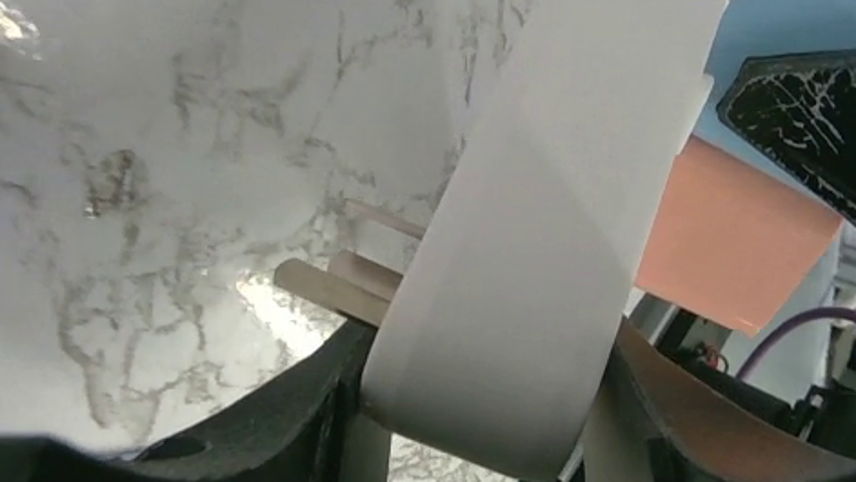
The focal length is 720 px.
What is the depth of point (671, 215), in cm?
16.1
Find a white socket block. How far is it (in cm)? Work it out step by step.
Pixel: (573, 177)
Endpoints: (491, 96), (671, 165)
Size in pixels = sqrt((671 - 491)^2 + (165 - 96)^2) = 193 px
Real size ≈ 2.9 cm
Distance = focal length * real size / size in pixels = 720 * 2.9 / 193 = 10.8 cm
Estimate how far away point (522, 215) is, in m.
0.10
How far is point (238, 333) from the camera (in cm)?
16.6
